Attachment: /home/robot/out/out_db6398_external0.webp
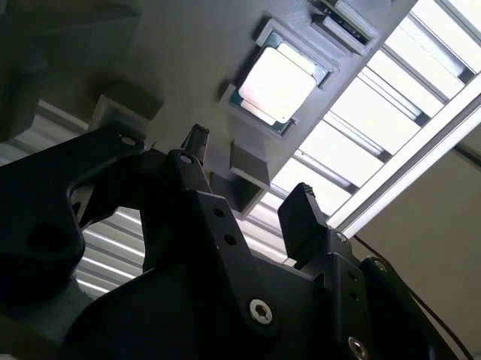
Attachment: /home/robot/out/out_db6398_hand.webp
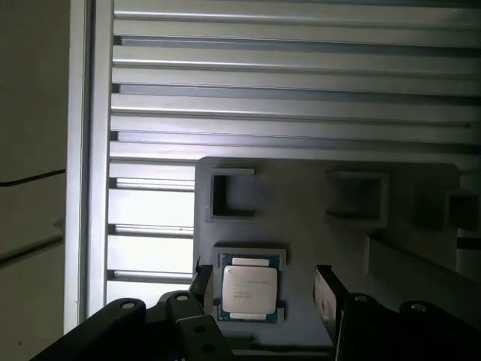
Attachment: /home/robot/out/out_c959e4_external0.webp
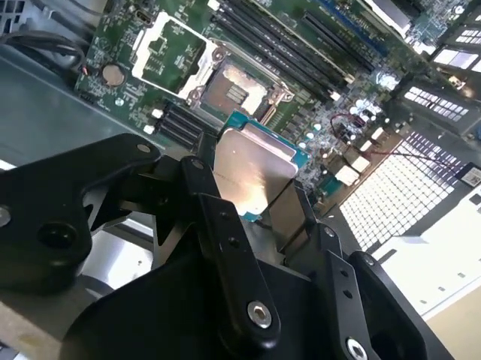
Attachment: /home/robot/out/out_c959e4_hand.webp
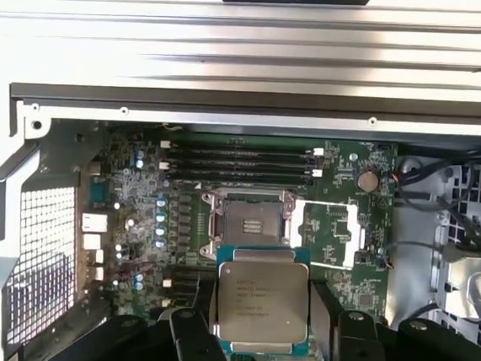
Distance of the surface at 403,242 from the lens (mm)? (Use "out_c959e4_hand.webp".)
Roughly 354 mm.

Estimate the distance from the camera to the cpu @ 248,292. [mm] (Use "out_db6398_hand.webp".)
Approximately 230 mm.

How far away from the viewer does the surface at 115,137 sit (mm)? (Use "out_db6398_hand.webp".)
I'd say 252 mm.

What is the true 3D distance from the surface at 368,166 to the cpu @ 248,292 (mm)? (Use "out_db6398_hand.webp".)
It comes to 140 mm.

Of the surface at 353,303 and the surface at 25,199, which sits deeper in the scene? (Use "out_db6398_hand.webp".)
The surface at 25,199 is the farther one.

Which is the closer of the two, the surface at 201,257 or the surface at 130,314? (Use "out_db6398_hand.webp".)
Closer: the surface at 130,314

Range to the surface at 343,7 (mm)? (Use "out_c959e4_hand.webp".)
It's about 180 mm away.

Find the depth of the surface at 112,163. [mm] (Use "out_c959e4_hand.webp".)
Maybe 336 mm.

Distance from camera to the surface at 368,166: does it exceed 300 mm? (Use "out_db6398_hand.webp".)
no

